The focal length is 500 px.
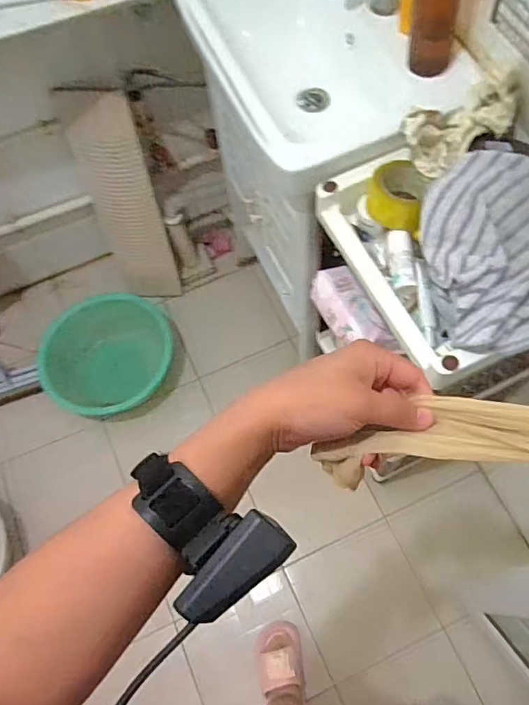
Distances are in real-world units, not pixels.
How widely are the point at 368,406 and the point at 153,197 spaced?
46.16 inches

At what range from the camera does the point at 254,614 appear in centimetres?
116.9

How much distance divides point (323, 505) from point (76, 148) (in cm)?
103.1

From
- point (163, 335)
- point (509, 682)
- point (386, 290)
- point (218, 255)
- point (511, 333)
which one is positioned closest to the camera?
point (511, 333)

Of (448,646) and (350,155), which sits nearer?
(350,155)

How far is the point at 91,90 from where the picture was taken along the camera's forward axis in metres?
1.118

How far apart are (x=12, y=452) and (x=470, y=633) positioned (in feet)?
4.116

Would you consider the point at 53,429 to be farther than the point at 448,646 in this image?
Yes

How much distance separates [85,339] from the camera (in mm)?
1366

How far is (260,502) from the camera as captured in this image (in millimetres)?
1268

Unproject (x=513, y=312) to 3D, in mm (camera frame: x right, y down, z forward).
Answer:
(312, -48, 611)

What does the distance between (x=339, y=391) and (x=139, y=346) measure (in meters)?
1.172

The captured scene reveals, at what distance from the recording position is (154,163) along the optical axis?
1349 millimetres

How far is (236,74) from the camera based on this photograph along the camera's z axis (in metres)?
0.800

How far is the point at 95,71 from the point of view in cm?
113.4

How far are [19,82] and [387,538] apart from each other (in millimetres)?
1280

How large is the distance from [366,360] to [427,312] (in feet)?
1.457

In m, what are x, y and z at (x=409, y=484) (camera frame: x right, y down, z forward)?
(0.389, 0.357, 1.280)

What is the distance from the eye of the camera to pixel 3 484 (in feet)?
4.095

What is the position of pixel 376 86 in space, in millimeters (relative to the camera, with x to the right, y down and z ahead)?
(185, -423, 853)

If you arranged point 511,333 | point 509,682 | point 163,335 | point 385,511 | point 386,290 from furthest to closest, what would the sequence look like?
point 163,335 → point 385,511 → point 509,682 → point 386,290 → point 511,333

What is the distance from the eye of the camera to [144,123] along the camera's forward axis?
1.289 meters

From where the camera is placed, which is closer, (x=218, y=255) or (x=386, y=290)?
(x=386, y=290)
